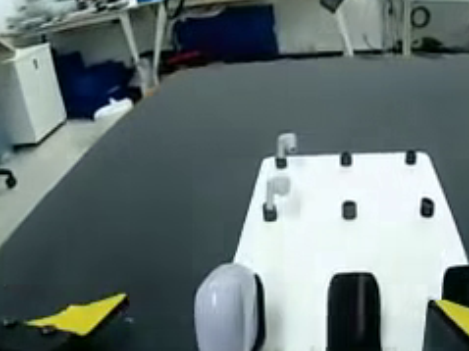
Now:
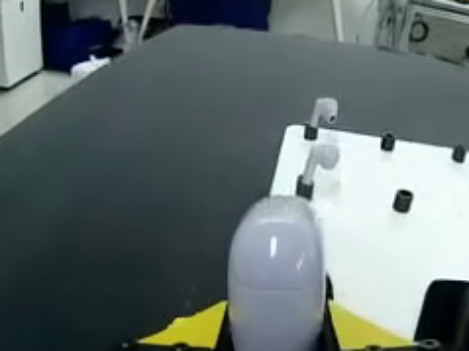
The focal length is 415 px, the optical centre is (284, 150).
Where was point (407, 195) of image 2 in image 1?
[351, 205]
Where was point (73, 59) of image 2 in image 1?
[95, 105]
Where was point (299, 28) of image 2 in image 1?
[306, 34]
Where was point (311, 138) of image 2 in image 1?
[281, 166]
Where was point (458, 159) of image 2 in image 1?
[410, 162]
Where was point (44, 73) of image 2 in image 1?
[69, 123]
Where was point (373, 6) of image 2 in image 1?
[373, 0]
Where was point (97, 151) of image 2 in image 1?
[115, 205]
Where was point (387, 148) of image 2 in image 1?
[346, 163]
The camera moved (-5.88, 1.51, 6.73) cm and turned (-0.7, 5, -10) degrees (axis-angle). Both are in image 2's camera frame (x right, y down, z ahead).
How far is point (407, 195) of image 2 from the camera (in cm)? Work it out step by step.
Same point in image 1: (351, 205)
Lens distortion: small
Without the rotation = (351, 205) rotated by (0.7, -5, 10) degrees = (304, 207)
Parallax in x = 304 − 407 = -103 px
Pixels from centre = 304 − 284 = 20 px
Depth = (focal length × move right − pixels from centre × move ahead) ÷ parallax = (415 × (-5.88) − 20 × 6.73) ÷ (-103) = (-2440.2 − 134.6) ÷ (-103) = -2574.8 ÷ (-103) = 25.0 cm
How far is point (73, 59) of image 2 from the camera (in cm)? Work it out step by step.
Same point in image 1: (95, 105)
Lens distortion: too large to triangulate
Depth ≈ 253.6 cm
